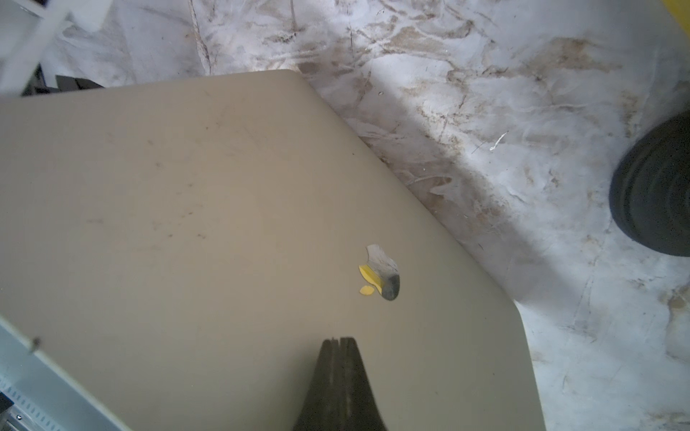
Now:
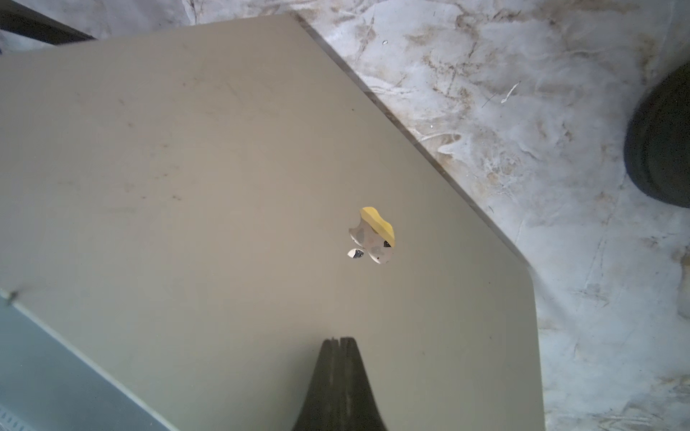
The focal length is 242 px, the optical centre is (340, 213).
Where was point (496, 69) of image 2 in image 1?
[484, 120]
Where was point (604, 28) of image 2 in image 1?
[588, 85]
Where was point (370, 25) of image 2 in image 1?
[367, 77]
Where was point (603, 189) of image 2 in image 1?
[589, 233]
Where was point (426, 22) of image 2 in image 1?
[418, 76]
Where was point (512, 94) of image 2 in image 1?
[500, 142]
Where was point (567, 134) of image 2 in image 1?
[554, 180]
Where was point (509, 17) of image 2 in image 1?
[497, 73]
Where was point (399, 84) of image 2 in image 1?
[394, 131]
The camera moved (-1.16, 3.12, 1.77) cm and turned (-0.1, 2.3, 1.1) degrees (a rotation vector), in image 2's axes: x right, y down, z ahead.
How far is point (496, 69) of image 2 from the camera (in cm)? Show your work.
In image 1: (484, 120)
Lens distortion: small, but non-square pixels can throw off triangulation
Depth by eye: about 19.8 cm
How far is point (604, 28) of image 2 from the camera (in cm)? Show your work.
In image 1: (588, 85)
Lens distortion: small, but non-square pixels can throw off triangulation
Depth by eye: about 18.3 cm
